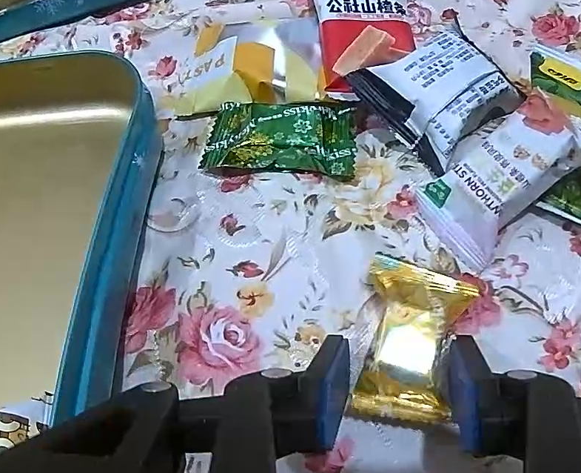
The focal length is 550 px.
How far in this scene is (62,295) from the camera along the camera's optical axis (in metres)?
0.194

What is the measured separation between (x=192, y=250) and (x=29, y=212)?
7.9 cm

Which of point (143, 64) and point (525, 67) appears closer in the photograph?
point (525, 67)

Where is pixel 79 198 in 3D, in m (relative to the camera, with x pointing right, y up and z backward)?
(-0.088, 0.015, -0.215)

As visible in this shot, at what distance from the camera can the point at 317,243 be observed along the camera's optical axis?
192mm

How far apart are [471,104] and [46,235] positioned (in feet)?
0.564

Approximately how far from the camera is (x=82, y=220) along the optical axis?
0.210 metres

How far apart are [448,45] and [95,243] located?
0.147 meters

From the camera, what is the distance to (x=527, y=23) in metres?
0.245

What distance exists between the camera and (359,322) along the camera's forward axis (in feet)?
0.576

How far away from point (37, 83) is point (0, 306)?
10.0 centimetres

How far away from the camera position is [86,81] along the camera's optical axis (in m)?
0.226

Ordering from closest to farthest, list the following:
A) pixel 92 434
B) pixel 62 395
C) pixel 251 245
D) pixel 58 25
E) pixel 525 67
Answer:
pixel 92 434 → pixel 62 395 → pixel 251 245 → pixel 525 67 → pixel 58 25

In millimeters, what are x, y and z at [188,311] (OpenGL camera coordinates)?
(-35, -25, -185)

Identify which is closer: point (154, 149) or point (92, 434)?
point (92, 434)

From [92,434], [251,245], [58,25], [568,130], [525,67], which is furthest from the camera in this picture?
[58,25]

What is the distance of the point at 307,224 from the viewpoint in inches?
7.73

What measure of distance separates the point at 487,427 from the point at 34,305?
0.550ft

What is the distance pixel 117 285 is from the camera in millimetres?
172

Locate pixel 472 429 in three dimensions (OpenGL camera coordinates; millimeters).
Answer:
(33, -36, -94)

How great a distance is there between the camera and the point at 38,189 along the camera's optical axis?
0.724 ft

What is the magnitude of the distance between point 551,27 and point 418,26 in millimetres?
70

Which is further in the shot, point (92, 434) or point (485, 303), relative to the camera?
point (485, 303)
